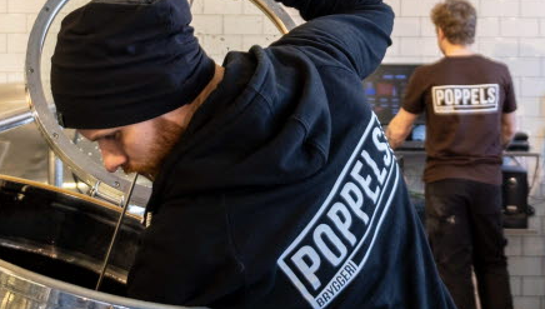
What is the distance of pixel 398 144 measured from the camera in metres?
4.43

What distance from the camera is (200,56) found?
128 cm

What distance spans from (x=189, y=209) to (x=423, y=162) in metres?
4.26

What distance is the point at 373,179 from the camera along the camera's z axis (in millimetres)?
1407

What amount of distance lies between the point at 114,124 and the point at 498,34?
4.59 m

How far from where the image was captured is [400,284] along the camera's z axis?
148 centimetres

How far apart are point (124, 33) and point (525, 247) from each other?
15.5ft

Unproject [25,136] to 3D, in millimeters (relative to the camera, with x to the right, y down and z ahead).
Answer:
(-927, -66, 3382)

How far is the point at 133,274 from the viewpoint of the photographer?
1268mm

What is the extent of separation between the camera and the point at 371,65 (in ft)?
5.61

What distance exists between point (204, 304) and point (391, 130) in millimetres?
3229

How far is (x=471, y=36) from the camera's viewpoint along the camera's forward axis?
4258 mm

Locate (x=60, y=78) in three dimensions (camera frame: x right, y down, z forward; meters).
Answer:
(-0.29, -0.10, 1.23)

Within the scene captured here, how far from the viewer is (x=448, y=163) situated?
4234mm

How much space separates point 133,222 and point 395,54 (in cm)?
386

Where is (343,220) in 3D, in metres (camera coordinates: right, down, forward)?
(0.10, 0.10, 1.33)

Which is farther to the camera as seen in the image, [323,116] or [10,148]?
[10,148]

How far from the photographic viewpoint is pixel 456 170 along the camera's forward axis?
420 cm

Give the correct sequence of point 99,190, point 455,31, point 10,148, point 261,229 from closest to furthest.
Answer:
point 261,229 → point 99,190 → point 10,148 → point 455,31

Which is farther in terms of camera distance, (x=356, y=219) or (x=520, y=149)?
(x=520, y=149)

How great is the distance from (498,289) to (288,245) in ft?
10.8

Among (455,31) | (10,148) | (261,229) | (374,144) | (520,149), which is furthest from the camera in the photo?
(520,149)

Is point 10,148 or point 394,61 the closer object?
point 10,148
